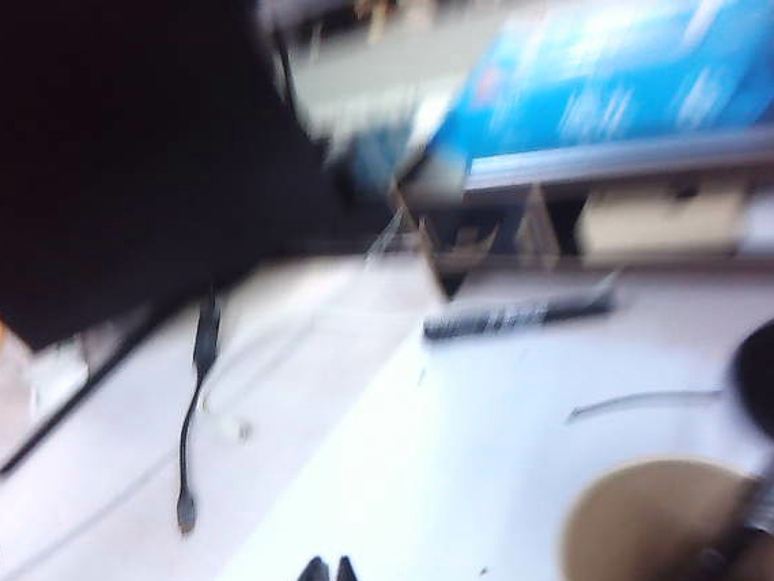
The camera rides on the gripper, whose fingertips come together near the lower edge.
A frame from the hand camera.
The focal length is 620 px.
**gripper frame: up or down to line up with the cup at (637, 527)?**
down

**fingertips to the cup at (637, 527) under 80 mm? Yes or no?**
no

